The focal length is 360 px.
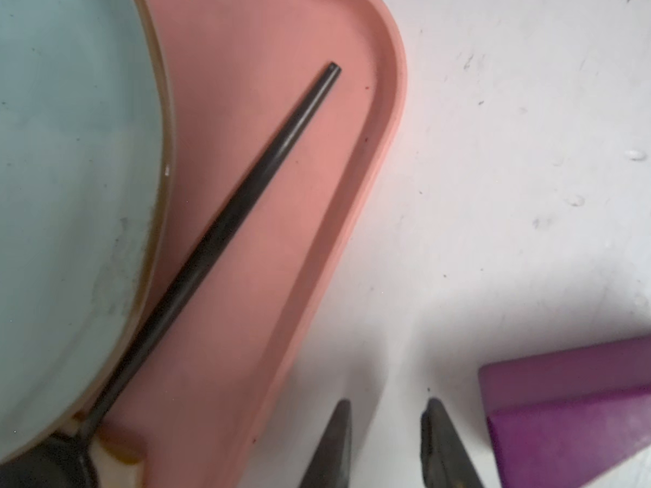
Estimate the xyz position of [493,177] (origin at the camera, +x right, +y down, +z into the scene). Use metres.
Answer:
(0.053, -0.020, 0.107)

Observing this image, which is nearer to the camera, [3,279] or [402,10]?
[402,10]

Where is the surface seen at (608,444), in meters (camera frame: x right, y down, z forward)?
(0.064, 0.043, 0.078)

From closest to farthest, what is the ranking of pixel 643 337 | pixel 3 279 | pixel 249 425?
pixel 643 337 → pixel 249 425 → pixel 3 279

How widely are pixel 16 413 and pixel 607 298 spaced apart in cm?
19.1

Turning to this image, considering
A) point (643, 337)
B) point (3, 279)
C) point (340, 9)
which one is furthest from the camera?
point (3, 279)

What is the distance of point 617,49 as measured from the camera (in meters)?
0.092

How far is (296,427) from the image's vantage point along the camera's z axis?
13.5 centimetres

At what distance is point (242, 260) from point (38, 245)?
76 millimetres

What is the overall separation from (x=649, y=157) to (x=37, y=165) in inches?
8.14

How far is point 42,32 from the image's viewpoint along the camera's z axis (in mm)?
145

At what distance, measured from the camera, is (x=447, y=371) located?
11.6 cm

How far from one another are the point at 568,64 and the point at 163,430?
0.589 ft

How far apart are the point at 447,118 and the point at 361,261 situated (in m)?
0.052

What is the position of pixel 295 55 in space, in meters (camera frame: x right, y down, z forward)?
(-0.010, -0.061, 0.123)

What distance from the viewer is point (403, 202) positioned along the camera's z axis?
0.385 ft

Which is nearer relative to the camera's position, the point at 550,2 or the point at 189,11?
the point at 550,2

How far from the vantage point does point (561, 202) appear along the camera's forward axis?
101 millimetres

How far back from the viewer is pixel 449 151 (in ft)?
0.365

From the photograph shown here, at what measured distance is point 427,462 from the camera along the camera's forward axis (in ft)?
0.314

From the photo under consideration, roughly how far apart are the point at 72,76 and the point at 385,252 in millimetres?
125

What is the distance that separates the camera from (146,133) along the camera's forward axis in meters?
0.125
